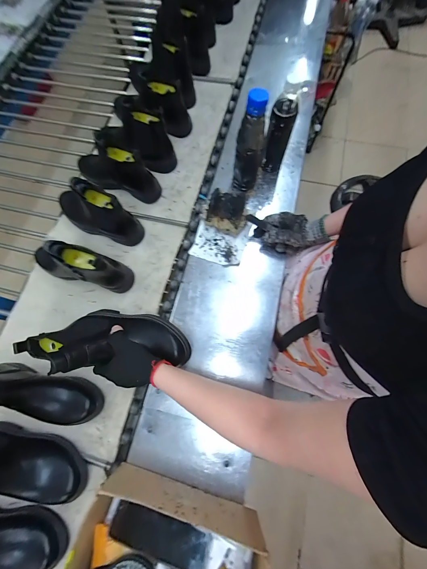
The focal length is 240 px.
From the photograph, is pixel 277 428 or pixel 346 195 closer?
pixel 277 428

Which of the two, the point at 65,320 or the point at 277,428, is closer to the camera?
the point at 277,428

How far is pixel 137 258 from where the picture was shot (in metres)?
0.608

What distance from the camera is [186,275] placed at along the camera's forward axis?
565 mm

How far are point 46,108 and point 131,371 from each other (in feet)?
3.049

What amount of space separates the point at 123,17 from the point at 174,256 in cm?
108.6

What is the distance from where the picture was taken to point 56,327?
0.559m

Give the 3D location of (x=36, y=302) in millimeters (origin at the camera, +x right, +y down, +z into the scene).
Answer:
(-433, 44, 575)

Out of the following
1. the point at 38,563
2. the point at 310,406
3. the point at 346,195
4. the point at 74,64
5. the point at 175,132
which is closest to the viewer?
the point at 310,406

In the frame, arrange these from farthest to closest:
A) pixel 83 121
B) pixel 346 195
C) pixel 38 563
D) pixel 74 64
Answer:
pixel 346 195, pixel 74 64, pixel 83 121, pixel 38 563

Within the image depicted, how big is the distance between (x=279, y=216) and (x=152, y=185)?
34.1cm

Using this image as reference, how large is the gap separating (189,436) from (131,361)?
0.196 m

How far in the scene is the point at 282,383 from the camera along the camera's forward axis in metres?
0.497

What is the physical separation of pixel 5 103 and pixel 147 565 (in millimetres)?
1289

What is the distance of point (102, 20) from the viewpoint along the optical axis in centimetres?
92.1

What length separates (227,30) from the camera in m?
0.857

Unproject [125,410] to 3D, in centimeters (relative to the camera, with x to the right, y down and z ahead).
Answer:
(-18.9, 27.1, 50.6)

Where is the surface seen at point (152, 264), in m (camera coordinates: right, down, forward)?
(-0.155, -0.051, 0.603)

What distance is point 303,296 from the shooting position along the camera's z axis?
0.434 m

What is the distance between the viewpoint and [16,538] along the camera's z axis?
402 mm

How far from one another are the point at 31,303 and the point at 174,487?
20.14 inches

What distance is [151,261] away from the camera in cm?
60.6
